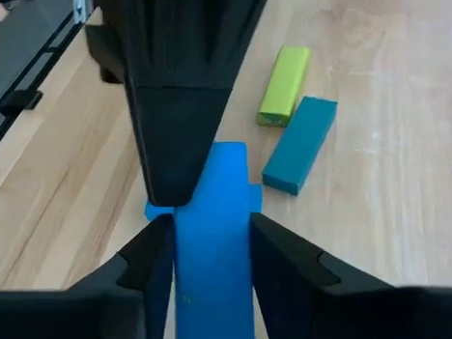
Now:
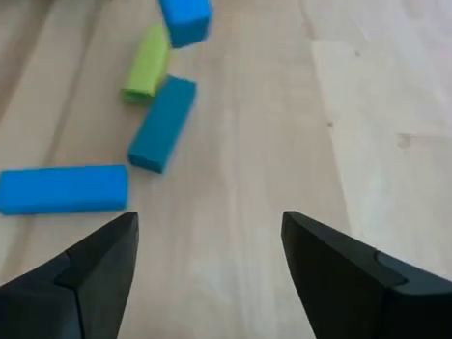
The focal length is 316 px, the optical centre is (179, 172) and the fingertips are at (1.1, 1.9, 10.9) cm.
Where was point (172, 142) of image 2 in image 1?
[308, 163]
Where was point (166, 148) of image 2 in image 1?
[301, 169]
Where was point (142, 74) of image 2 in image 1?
[278, 98]
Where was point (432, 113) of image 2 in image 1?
out of view
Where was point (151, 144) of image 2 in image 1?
[285, 165]
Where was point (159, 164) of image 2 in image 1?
[294, 186]
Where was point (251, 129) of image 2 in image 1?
[404, 152]
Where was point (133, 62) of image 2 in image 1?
[269, 86]
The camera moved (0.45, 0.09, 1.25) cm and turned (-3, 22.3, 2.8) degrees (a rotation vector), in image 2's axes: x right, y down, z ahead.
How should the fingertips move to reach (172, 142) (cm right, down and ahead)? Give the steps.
In image 1: (308, 163)
Lens distortion: small
Corrected for the turn = (308, 163) rotated by (3, -22.3, -2.8) degrees = (178, 145)
Parallax in x = 178 - 172 = 6 px, too small to triangulate
Depth: about 20.1 cm
Right of the camera = (x - centre x) * depth / focal length = (172 - 179) * 20.1 / 316 = -0.4 cm
Down from the camera = (y - centre y) * depth / focal length = (142 - 172) * 20.1 / 316 = -1.9 cm
From the fingertips = (right, down, depth) - fingertips = (-0.4, -1.9, 20.1) - (1.1, 1.9, 10.9) = (-1.5, -3.8, 9.2) cm
Would the fingertips close on that exact spot? no
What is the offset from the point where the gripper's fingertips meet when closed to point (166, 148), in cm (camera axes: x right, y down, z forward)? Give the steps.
In image 1: (301, 169)
Lens distortion: small
Corrected for the turn = (301, 169) rotated by (3, -22.3, -2.8) degrees = (172, 150)
Parallax in x = 172 - 166 = 6 px, too small to triangulate
Depth: about 19.7 cm
Right of the camera = (x - centre x) * depth / focal length = (166 - 179) * 19.7 / 316 = -0.8 cm
Down from the camera = (y - centre y) * depth / focal length = (148 - 172) * 19.7 / 316 = -1.5 cm
From the fingertips = (right, down, depth) - fingertips = (-0.8, -1.5, 19.7) - (1.1, 1.9, 10.9) = (-1.9, -3.4, 8.8) cm
Would the fingertips close on that exact spot? no
